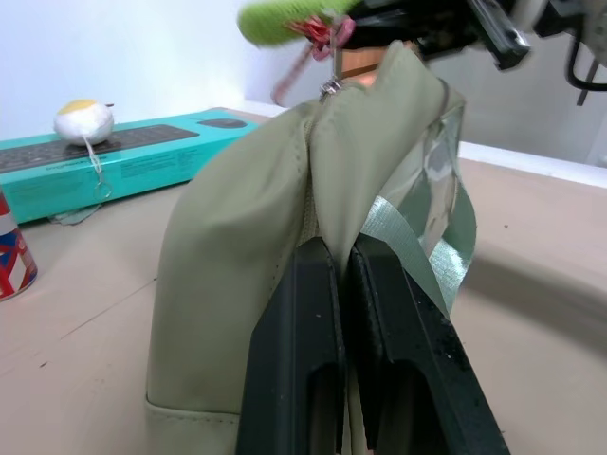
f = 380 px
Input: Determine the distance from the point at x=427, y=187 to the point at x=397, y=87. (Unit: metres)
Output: 0.044 m
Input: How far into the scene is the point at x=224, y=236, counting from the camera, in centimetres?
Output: 10.2 cm
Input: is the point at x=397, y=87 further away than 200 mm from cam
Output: nope
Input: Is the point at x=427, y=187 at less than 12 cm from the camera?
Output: nope
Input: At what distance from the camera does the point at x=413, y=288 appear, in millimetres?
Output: 69 mm
